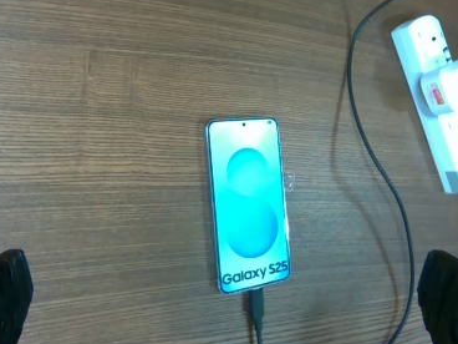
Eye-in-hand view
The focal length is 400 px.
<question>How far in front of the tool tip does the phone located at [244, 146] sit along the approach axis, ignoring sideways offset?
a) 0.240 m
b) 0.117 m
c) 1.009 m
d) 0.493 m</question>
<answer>a</answer>
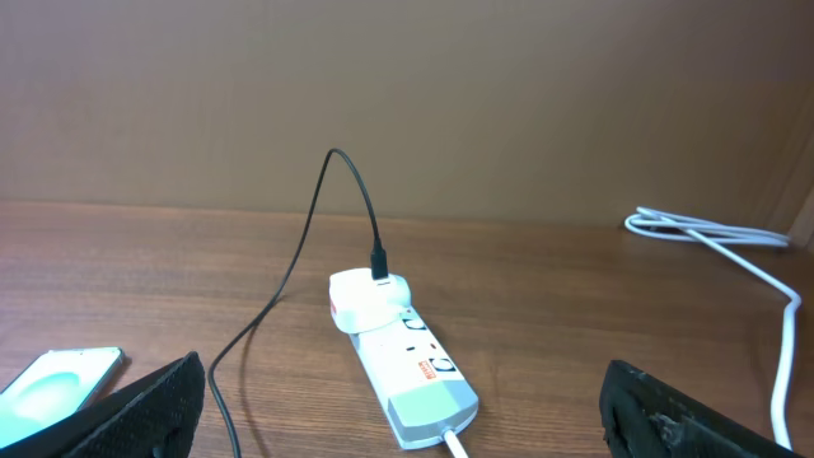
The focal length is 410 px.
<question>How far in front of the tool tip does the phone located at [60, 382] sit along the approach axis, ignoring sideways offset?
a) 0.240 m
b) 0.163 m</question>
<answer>b</answer>
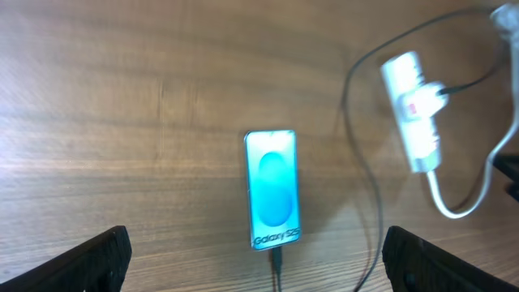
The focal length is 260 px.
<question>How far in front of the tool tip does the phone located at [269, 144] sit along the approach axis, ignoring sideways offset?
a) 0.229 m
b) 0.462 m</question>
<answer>a</answer>
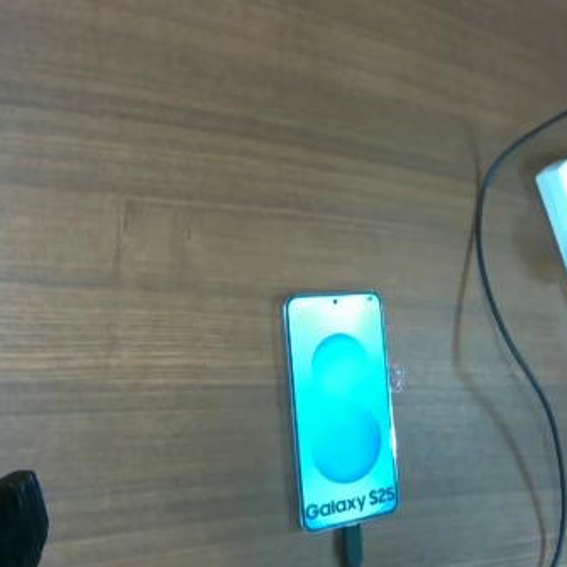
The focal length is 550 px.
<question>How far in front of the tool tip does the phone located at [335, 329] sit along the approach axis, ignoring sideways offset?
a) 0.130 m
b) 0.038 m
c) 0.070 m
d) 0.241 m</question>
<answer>d</answer>
